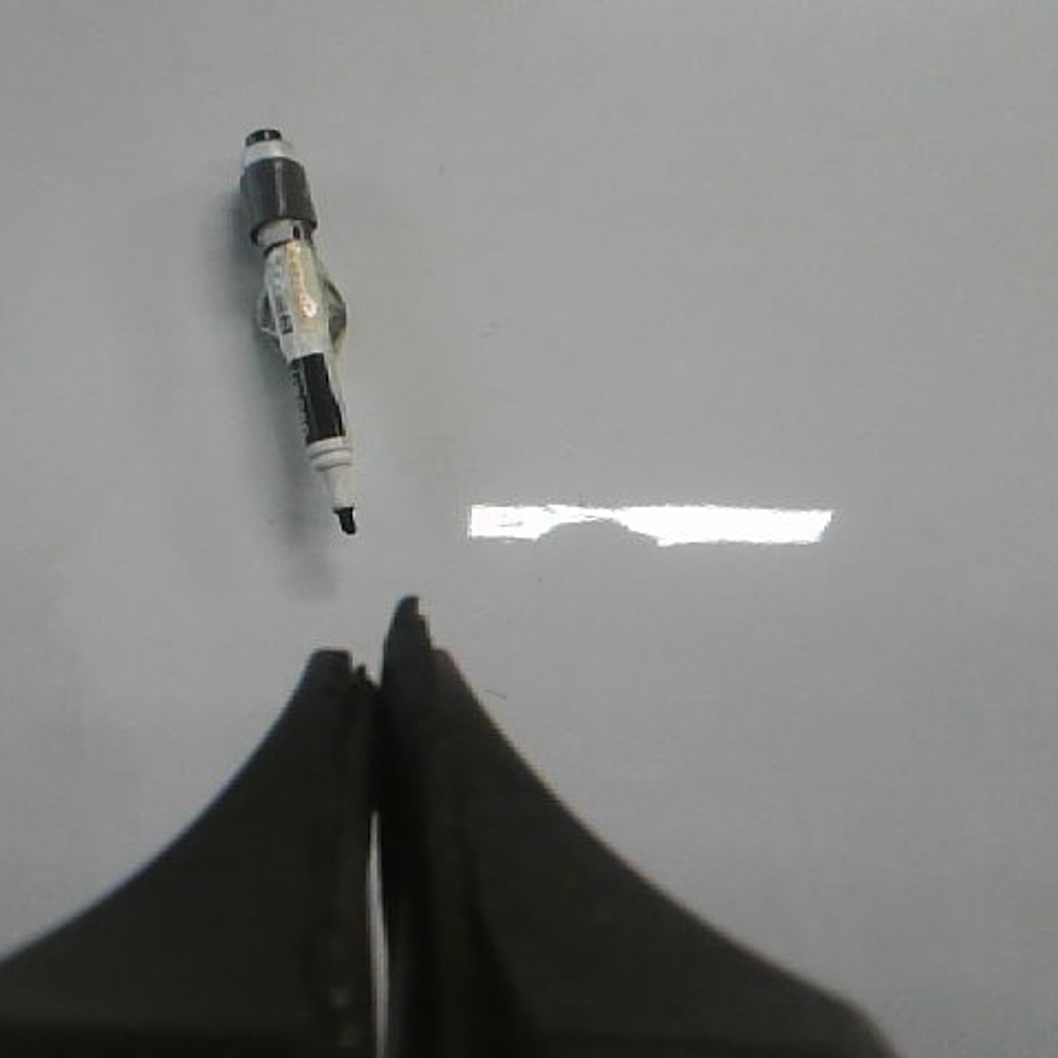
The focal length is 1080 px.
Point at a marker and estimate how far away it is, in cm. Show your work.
Position in the image: (303, 307)
Edges: (249, 137), (354, 495)
Apparent size = √((354 − 249)² + (495 − 137)²) = 373 px
Actual size ≈ 12.6 cm
Depth = focal length × actual size / apparent size = 1080 × 12.6 / 373 = 36.5 cm
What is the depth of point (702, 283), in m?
0.38
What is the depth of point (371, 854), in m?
0.10
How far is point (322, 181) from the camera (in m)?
0.39
